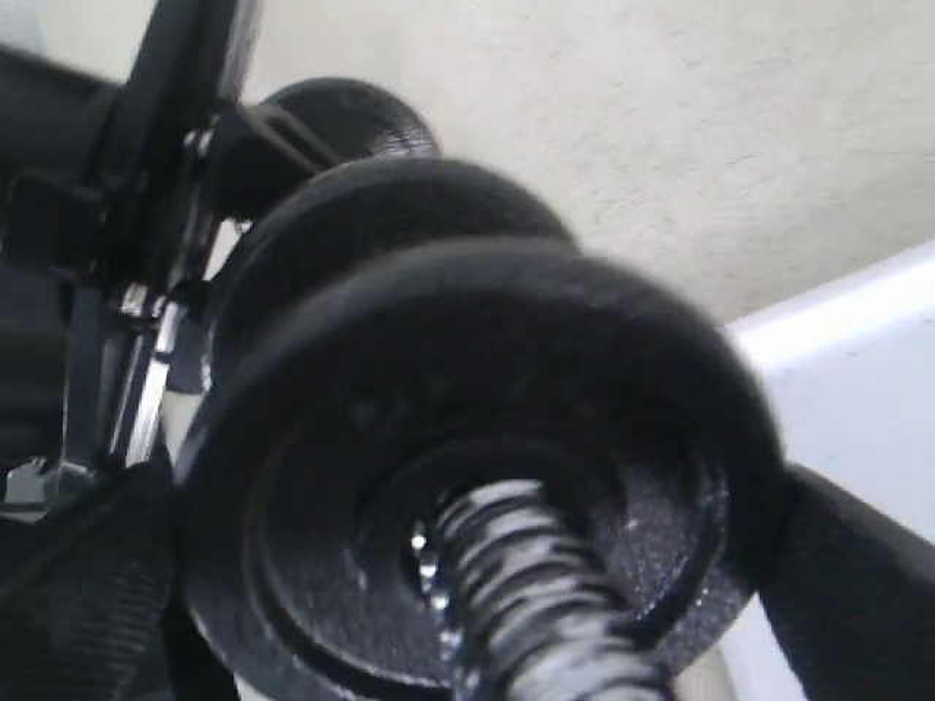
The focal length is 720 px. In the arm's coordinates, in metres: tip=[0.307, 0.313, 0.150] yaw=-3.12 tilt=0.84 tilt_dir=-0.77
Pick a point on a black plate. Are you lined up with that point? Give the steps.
Black plate: pixel (453, 351)
Spot straight below the gripper: (462, 510)
Offset right in the picture ≈ 0.018 m
Offset up in the picture ≈ 0.022 m
Picture right, in the arm's axes = (cos(yaw), sin(yaw)) = (cos(-3.12), sin(-3.12)) = (-1.000, -0.022)
Picture up, in the arm's axes = (-sin(yaw), cos(yaw)) = (0.022, -1.000)
Move = offset right × picture right + offset up × picture up = 0.018 × (-1.000, -0.022) + 0.022 × (0.022, -1.000) = (-0.018, -0.022) m
New position = tip + move = (0.307, 0.313) + (-0.018, -0.022) = (0.289, 0.291) m
Distance to move = √((-0.018)² + (-0.022)²) = 0.028 m
Lined up (within 0.02 m)? 0.028 ≥ 0.02, so no
